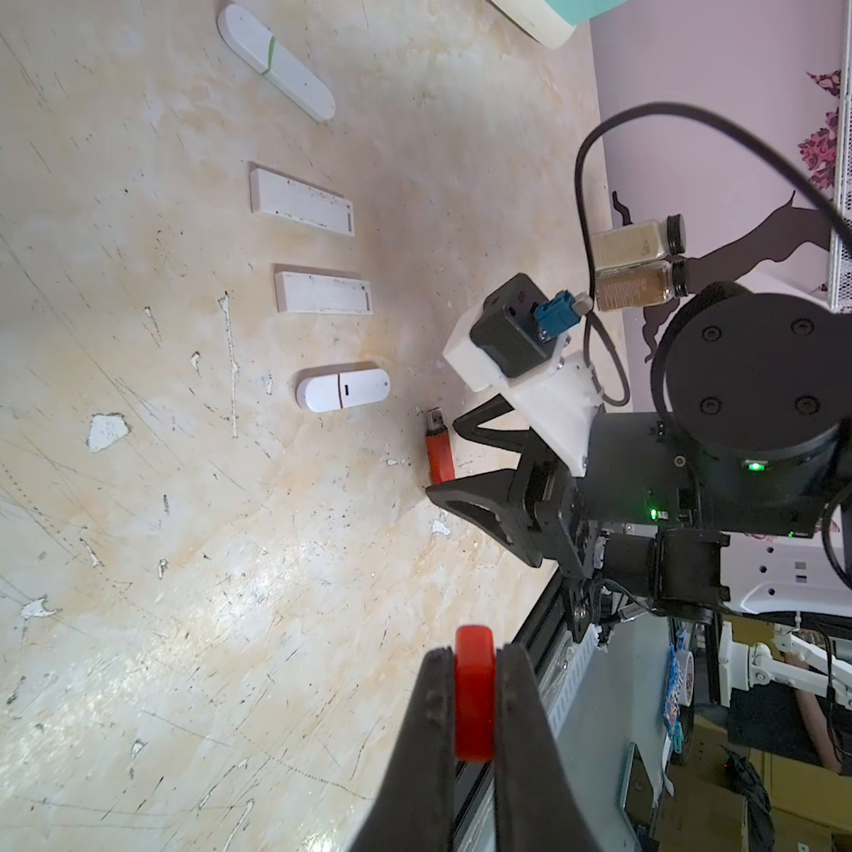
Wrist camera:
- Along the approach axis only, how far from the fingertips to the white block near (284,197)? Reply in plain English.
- Moving straight along its axis, the tool tip reaches the level of the white block near (284,197) after 178 mm.
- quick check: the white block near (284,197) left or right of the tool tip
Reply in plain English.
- Relative to the gripper, the white block near (284,197) is on the left.
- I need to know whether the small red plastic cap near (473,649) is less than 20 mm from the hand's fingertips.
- yes
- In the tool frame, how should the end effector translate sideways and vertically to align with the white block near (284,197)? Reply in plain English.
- In gripper coordinates, pointing the fingers straight at the white block near (284,197) calls for a shift of 85 mm to the left and 70 mm up.
